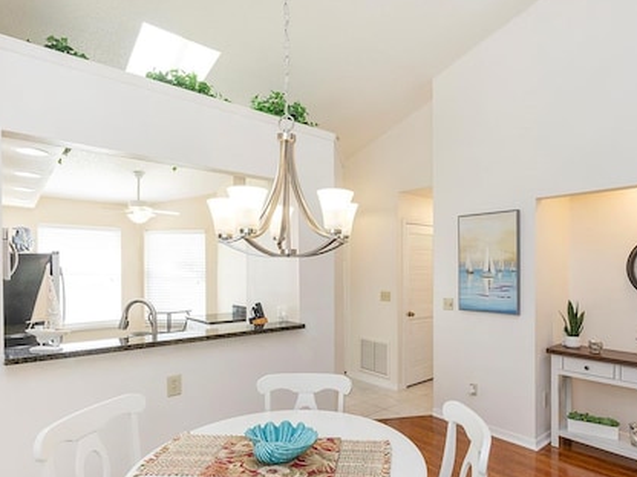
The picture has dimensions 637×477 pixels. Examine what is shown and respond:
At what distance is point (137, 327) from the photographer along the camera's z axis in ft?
20.3

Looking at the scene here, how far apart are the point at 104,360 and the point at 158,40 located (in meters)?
2.30

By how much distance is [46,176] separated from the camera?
406cm

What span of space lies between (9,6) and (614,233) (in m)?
4.44

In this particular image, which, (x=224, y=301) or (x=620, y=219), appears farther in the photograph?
(x=224, y=301)

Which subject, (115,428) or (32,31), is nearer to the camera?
(115,428)

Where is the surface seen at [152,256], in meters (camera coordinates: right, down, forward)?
(-2.49, 0.30, 6.78)

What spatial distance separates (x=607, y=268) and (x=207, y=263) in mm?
4974

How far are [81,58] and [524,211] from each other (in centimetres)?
308

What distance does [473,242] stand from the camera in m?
3.59

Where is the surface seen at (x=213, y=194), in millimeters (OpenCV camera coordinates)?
(-1395, -576, 6058)

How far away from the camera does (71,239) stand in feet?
21.0

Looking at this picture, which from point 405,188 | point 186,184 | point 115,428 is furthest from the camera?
point 186,184

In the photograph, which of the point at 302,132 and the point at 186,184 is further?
the point at 186,184

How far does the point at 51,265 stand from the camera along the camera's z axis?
2.46m

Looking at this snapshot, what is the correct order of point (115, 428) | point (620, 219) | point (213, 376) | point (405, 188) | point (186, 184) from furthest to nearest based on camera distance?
point (186, 184) → point (405, 188) → point (620, 219) → point (213, 376) → point (115, 428)

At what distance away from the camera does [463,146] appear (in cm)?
378

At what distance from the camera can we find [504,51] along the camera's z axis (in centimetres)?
352

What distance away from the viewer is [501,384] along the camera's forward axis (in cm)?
333

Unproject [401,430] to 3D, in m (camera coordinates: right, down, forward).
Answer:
(0.77, 1.74, 3.61)

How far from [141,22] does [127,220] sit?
431 centimetres

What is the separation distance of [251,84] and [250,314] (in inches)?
75.8

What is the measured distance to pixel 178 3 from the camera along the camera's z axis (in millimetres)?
2893
